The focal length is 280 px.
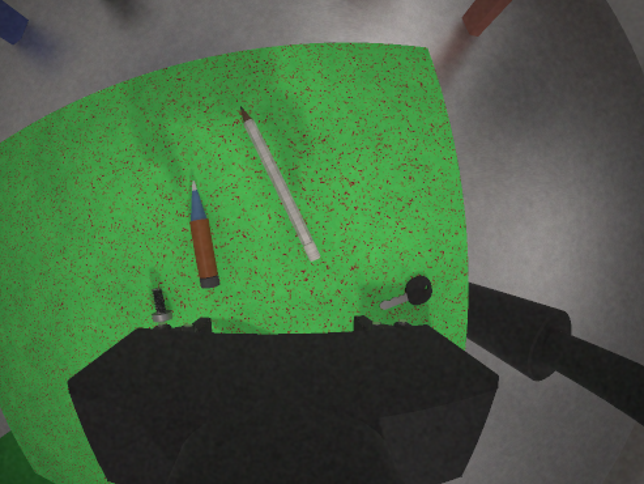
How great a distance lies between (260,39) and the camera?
3.064 feet

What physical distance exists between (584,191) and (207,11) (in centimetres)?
220.0

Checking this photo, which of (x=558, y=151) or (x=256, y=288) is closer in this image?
(x=256, y=288)

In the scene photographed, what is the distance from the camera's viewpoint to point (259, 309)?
22.8cm

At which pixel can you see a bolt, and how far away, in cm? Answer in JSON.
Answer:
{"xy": [160, 306], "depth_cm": 20.7}

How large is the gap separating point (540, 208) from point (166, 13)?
2.024 metres

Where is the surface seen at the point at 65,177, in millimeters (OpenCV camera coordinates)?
(-269, -71, 203)

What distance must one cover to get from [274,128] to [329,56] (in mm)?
93

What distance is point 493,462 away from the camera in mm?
1139

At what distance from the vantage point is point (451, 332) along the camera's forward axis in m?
0.247

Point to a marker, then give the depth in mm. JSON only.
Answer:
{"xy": [203, 242], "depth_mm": 207}

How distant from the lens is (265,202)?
0.226m

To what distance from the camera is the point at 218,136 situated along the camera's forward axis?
0.220 m

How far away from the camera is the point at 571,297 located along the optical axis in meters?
1.134

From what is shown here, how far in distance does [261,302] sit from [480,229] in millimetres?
1090

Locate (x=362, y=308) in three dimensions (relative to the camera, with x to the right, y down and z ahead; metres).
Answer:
(0.036, 0.057, 0.237)

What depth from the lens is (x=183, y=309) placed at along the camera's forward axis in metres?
0.222

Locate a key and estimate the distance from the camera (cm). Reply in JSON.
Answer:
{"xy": [412, 293], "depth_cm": 23.8}

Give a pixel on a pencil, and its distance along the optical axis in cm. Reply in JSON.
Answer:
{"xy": [280, 187], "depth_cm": 21.8}
